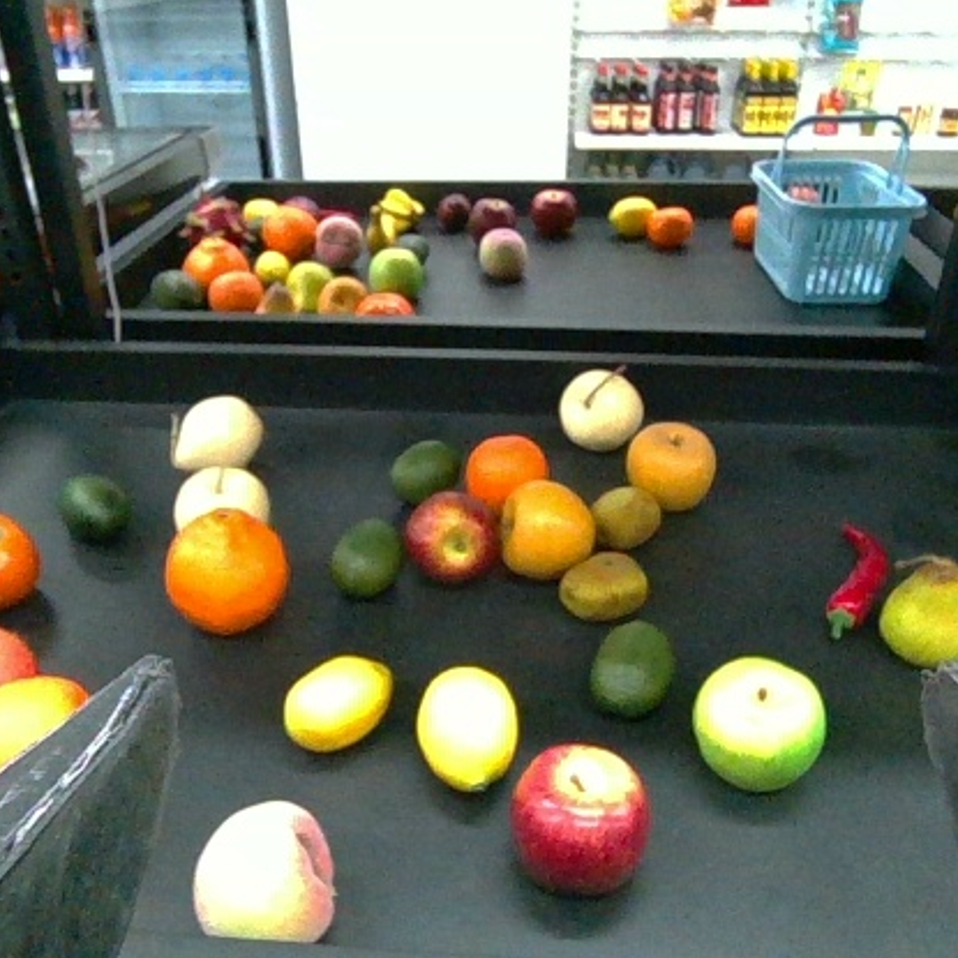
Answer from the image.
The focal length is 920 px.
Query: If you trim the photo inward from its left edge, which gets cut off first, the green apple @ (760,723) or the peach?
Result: the peach
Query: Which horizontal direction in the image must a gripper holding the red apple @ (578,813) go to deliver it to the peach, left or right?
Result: left
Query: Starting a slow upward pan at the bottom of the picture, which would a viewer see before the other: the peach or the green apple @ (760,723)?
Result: the peach
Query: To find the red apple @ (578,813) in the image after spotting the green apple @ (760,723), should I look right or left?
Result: left
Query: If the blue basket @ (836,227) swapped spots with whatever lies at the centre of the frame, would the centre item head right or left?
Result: right
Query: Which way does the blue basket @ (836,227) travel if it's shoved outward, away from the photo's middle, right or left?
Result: right
